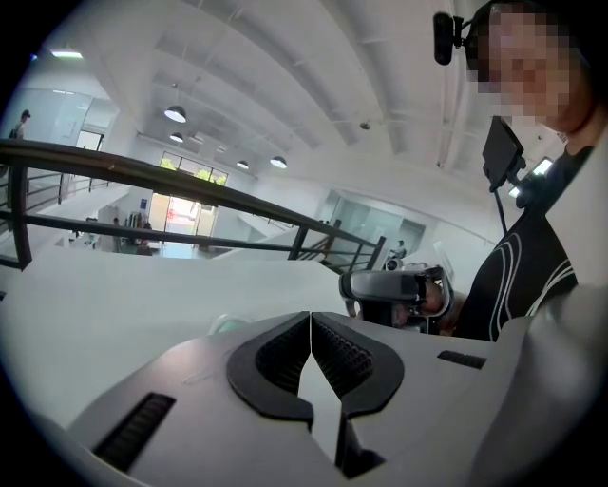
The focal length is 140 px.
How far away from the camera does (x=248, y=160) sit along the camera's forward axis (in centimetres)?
682.0

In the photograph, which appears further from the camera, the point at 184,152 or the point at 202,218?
the point at 202,218

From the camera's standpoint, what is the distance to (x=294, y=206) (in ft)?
20.072

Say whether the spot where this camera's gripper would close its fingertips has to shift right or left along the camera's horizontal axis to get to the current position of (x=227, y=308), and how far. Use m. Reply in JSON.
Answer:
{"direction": "left", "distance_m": 0.223}

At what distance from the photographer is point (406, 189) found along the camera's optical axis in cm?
349.3

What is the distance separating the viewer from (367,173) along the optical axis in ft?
13.807

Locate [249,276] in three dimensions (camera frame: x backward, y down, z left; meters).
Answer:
(-0.535, 0.133, 0.229)

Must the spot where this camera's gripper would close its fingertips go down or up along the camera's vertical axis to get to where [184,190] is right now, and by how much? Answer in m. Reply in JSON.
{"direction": "up", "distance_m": 0.245}

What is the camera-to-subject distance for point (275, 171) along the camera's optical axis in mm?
6757

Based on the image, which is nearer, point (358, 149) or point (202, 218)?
point (358, 149)

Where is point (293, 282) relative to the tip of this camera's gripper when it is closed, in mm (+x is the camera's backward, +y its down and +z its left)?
(-528, 126, 73)

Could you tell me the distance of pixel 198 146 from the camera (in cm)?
505.4

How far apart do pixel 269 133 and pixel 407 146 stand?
507.2 centimetres

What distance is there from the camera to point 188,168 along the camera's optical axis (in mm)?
5551

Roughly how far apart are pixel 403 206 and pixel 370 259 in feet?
5.839

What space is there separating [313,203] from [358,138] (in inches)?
111.03

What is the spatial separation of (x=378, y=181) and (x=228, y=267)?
15.479 feet

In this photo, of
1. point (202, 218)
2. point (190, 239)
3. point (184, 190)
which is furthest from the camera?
point (202, 218)

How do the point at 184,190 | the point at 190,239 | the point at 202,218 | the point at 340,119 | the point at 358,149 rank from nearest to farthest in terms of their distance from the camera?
the point at 184,190
the point at 190,239
the point at 340,119
the point at 358,149
the point at 202,218

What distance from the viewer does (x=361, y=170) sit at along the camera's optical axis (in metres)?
4.315

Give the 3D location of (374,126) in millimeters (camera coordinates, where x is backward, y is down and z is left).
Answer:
(-3022, -3093, -1796)

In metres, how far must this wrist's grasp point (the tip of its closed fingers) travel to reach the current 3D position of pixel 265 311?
0.344

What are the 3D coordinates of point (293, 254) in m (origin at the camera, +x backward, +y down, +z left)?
(-1.088, 0.090, 0.110)

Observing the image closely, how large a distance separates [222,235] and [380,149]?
27.962 feet

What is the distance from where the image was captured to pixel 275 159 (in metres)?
4.360

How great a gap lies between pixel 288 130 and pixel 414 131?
4.216 metres
